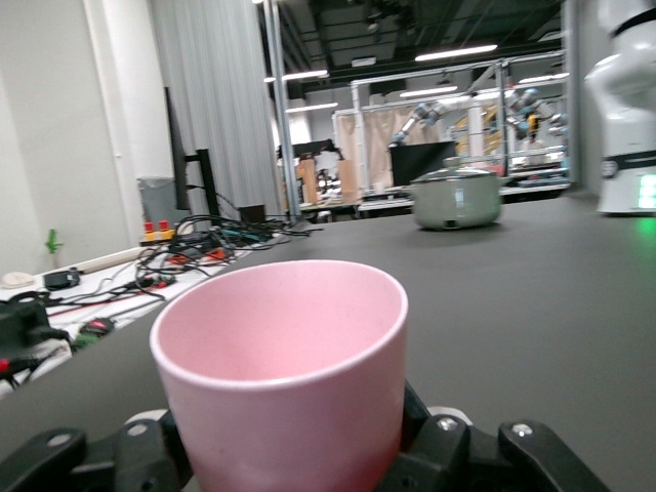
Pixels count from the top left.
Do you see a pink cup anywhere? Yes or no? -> yes
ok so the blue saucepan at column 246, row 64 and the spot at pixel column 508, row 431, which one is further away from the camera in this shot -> not in view
